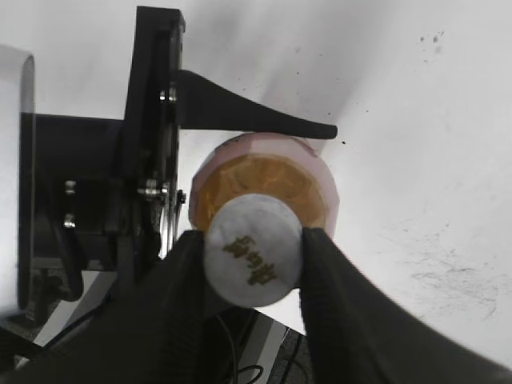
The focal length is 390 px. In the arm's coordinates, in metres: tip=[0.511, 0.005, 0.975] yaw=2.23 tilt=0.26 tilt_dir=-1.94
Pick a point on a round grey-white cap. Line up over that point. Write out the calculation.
Round grey-white cap: at (254, 250)
Going straight down, the gripper lands at: (254, 259)
Gap right in the picture ≈ 0.001 m
Gap up in the picture ≈ 0.008 m
Picture right, in the arm's axes = (cos(yaw), sin(yaw)) = (cos(2.23), sin(2.23)) = (-0.612, 0.790)
Picture up, in the arm's axes = (-sin(yaw), cos(yaw)) = (-0.790, -0.612)
Move = gap right · picture right + gap up · picture up = 0.001 · (-0.612, 0.790) + 0.008 · (-0.790, -0.612) = (-0.007, -0.004) m
Goal = tip + move = (0.511, 0.005) + (-0.007, -0.004) = (0.504, 0.001) m
Length of the move = √((-0.007)² + (-0.004)²) = 0.008 m
Lined up before moving (within 0.02 m)? 0.008 < 0.02, so yes
